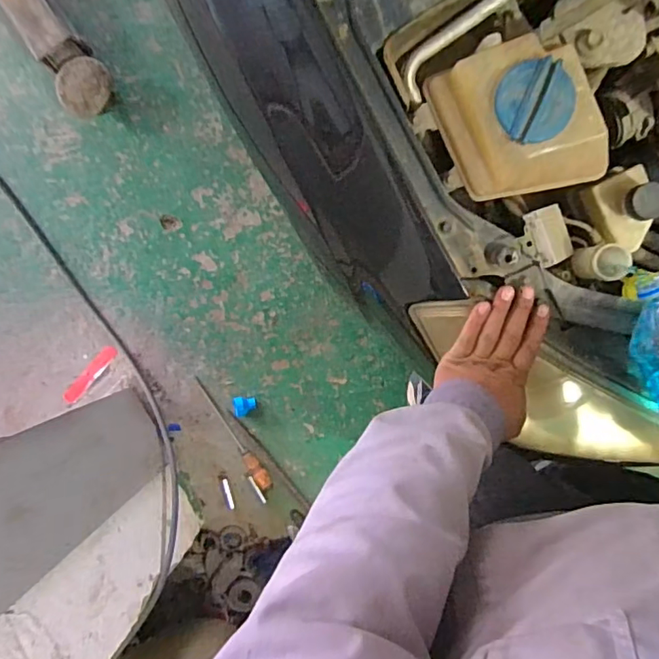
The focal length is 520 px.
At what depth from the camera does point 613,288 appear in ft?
2.013

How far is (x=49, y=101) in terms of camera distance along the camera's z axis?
1319mm

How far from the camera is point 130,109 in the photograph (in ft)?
4.308

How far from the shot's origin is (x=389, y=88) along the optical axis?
52.1 centimetres

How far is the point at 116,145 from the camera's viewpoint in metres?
1.316

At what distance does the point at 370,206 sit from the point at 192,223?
74.1 cm

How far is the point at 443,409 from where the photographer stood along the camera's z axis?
0.473 m

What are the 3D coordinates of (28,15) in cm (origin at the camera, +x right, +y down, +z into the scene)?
(-68.6, -71.6, 117.9)

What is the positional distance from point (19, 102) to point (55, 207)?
272 millimetres

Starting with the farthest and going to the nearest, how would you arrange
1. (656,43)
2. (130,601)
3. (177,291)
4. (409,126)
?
(177,291) → (130,601) → (656,43) → (409,126)

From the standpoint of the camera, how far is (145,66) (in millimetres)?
1305

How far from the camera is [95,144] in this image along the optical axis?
1.319 m

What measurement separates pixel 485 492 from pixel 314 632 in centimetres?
37.1

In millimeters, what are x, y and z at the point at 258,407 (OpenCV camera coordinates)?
(-184, 201, 1338)

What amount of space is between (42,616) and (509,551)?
0.703 m

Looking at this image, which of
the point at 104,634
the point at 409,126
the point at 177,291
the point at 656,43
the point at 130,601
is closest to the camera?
the point at 409,126

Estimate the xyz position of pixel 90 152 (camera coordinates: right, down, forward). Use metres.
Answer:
(-0.611, -0.452, 1.320)

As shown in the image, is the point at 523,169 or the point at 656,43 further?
the point at 656,43

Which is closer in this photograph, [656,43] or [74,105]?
[656,43]

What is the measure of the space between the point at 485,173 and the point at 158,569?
0.973 metres

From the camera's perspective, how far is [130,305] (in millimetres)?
1340

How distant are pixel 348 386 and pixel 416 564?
986 mm

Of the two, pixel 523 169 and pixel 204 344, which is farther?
pixel 204 344
